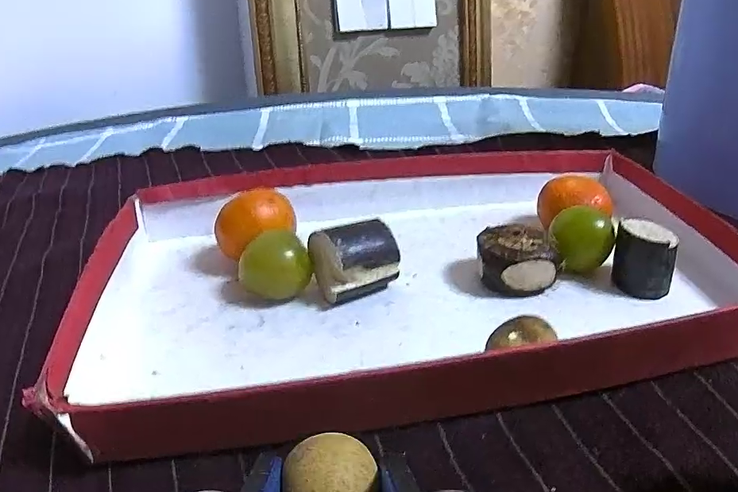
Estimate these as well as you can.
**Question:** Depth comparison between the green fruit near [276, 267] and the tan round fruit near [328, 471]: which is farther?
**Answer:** green fruit

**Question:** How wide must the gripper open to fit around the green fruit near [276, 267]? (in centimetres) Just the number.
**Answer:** 3.4

